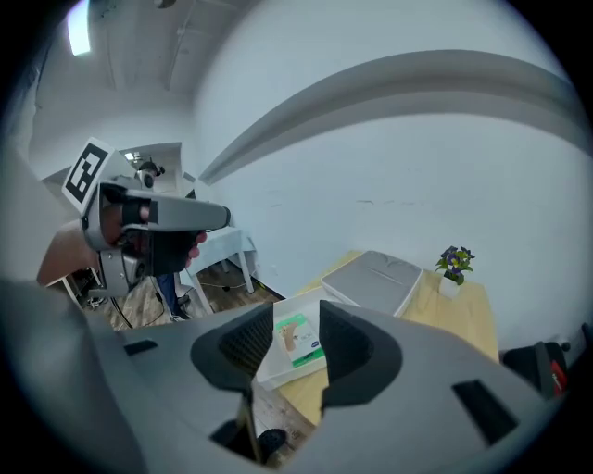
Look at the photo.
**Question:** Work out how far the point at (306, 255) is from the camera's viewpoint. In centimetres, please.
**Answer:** The depth is 89.3 centimetres.

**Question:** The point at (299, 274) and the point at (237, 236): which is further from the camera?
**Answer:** The point at (237, 236) lies farther out.

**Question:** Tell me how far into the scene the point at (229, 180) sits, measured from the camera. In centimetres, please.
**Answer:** Around 135.5 centimetres.

